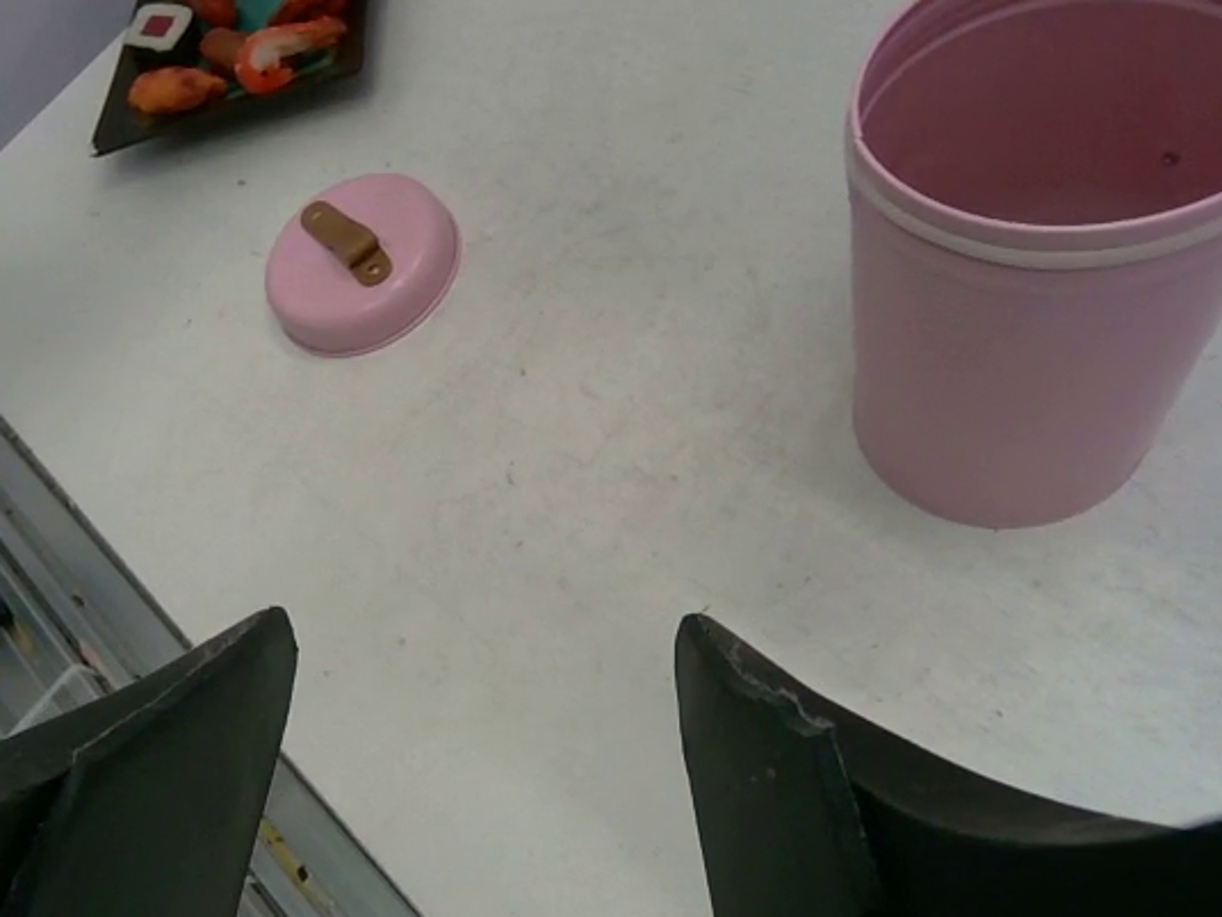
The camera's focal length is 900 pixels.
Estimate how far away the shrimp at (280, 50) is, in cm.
55.8
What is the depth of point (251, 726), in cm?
12.8
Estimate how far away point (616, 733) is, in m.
0.34
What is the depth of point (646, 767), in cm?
33.4
